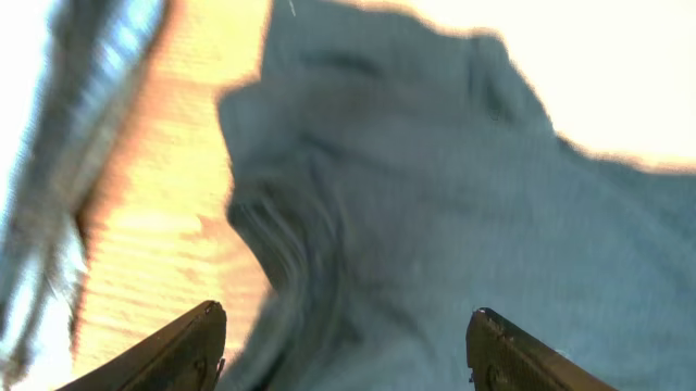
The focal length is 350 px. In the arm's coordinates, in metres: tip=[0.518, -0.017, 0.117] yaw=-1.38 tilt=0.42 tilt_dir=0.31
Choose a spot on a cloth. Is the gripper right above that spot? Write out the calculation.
Cloth: at (421, 212)
Where the gripper would land: (357, 242)
Gap right in the picture ~ 0.039 m
Gap up in the picture ~ 0.019 m
Picture right, in the arm's axes = (cos(yaw), sin(yaw)) = (cos(-1.38), sin(-1.38)) = (0.190, -0.982)
Picture up, in the arm's axes = (-sin(yaw), cos(yaw)) = (0.982, 0.190)
Move = gap right * picture right + gap up * picture up = 0.039 * (0.190, -0.982) + 0.019 * (0.982, 0.190) = (0.026, -0.035) m
New position = tip + move = (0.518, -0.017) + (0.026, -0.035) = (0.544, -0.052) m
Length of the move = sqrt(0.026**2 + (-0.035)**2) = 0.044 m
Lined up (within 0.02 m)? 0.044 >= 0.02, so no
